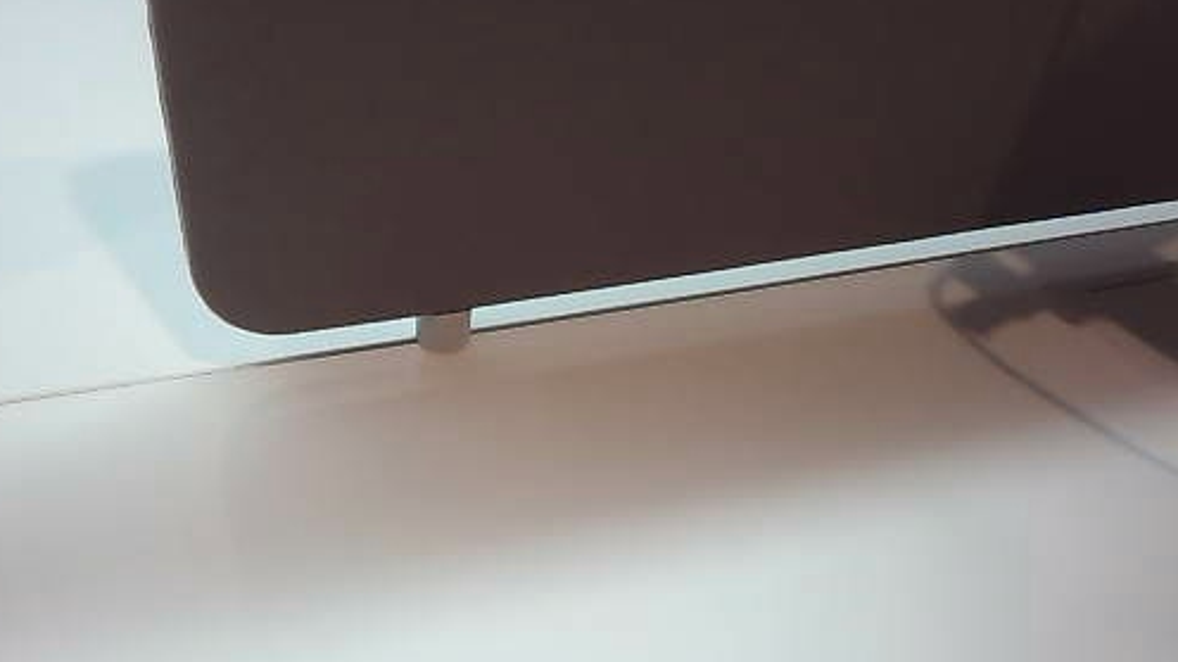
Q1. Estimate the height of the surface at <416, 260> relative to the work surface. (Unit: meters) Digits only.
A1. 0.053

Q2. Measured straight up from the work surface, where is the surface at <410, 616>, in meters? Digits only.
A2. 0.000

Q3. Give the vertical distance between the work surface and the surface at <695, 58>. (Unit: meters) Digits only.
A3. 0.126

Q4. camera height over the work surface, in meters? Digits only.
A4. 0.286

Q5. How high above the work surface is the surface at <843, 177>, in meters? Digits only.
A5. 0.066

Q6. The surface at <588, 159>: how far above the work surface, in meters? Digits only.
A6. 0.089

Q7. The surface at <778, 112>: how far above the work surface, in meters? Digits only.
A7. 0.100

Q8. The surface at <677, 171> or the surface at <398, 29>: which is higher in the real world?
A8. surface at <398, 29>

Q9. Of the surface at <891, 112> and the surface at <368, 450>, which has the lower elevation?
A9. surface at <368, 450>

